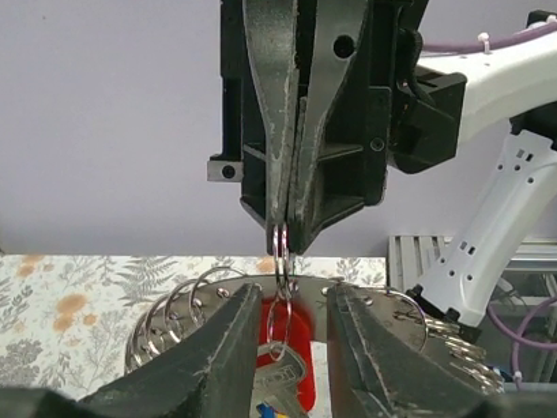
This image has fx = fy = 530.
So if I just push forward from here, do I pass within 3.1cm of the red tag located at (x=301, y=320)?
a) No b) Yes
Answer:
b) Yes
